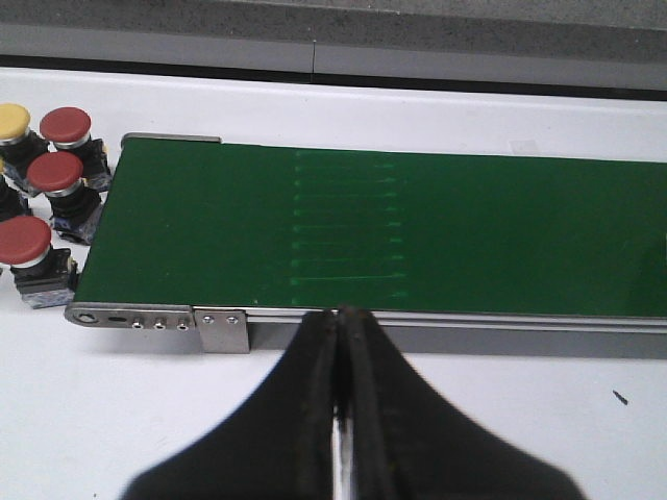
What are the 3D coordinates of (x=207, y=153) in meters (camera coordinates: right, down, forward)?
(-0.102, -0.059, 0.411)

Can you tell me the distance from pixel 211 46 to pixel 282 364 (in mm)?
510

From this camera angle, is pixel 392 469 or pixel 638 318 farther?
pixel 638 318

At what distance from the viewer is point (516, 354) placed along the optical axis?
0.404 m

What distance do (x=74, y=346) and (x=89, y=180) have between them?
0.147 metres

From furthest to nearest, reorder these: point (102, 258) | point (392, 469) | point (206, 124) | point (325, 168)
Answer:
point (206, 124)
point (325, 168)
point (102, 258)
point (392, 469)

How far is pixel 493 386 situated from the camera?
38.8 cm

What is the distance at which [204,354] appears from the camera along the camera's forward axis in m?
0.386

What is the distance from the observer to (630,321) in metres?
0.353

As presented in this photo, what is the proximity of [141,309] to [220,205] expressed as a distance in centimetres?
9.6

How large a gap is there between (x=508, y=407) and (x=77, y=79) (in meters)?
0.521

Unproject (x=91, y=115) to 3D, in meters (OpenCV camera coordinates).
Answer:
(-0.245, -0.113, 0.518)

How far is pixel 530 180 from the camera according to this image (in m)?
0.420

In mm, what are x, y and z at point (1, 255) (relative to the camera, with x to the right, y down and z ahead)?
(-218, 19, 338)

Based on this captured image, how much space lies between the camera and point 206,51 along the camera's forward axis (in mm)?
545

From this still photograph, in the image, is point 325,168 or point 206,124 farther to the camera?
point 206,124

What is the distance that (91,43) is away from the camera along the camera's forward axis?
21.04 inches

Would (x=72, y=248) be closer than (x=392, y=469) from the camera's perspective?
No

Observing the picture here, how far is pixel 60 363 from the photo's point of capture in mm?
374

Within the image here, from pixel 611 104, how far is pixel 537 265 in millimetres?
326

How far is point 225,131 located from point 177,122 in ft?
0.164

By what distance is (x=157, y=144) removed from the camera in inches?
16.20

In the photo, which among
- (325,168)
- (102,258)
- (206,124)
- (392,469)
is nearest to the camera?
(392,469)
